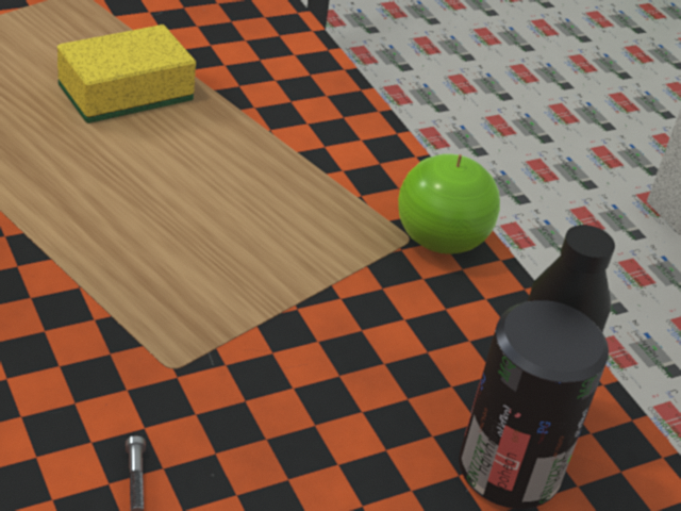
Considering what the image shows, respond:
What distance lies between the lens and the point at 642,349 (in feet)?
7.066

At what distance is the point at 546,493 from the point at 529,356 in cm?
11.2

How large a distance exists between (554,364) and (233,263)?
29.6 centimetres

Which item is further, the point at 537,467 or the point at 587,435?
the point at 587,435

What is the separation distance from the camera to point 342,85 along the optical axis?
110.7 cm

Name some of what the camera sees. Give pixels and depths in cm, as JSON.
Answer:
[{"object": "bolt", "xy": [136, 472], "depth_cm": 74.1}, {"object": "can", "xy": [531, 402], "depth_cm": 70.4}, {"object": "sponge", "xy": [126, 72], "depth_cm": 100.6}]

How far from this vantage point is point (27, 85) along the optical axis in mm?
1044

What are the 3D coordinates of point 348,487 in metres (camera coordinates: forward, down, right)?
(0.766, 0.143, 0.005)

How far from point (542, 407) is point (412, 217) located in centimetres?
24.6

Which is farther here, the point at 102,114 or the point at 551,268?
the point at 102,114

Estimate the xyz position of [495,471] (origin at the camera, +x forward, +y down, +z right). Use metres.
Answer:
(0.749, 0.130, 0.093)

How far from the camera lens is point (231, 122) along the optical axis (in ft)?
3.415

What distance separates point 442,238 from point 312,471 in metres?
0.221

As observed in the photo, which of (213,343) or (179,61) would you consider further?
(179,61)

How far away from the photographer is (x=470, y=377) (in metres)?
0.851

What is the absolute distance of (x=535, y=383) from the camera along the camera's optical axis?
2.279ft

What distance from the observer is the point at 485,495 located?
2.509 ft

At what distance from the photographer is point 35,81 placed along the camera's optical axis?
105.1cm
